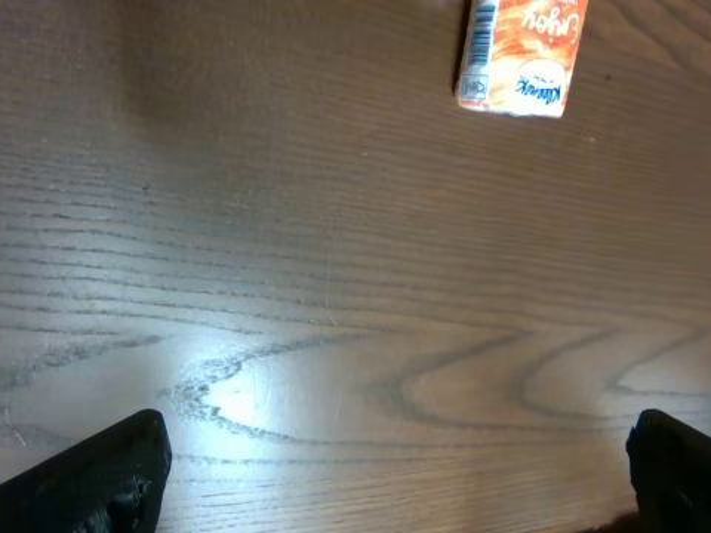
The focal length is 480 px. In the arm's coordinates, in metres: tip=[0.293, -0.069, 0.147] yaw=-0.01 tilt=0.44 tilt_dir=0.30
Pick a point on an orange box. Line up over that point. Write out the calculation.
Orange box: pixel (525, 31)
Spot straight below the gripper: (257, 238)
Offset right in the picture ~ 0.122 m
Offset up in the picture ~ 0.095 m
Picture right, in the arm's axes = (cos(yaw), sin(yaw)) = (cos(-0.01), sin(-0.01)) = (1.000, -0.010)
Picture up, in the arm's axes = (-sin(yaw), cos(yaw)) = (0.010, 1.000)
Move = offset right * picture right + offset up * picture up = 0.122 * (1.000, -0.010) + 0.095 * (0.010, 1.000) = (0.123, 0.094) m
Goal = tip + move = (0.293, -0.069) + (0.123, 0.094) = (0.416, 0.025) m
Length of the move = sqrt(0.123**2 + 0.094**2) = 0.155 m
Lined up before the move (within 0.02 m)? 0.155 >= 0.02, so no
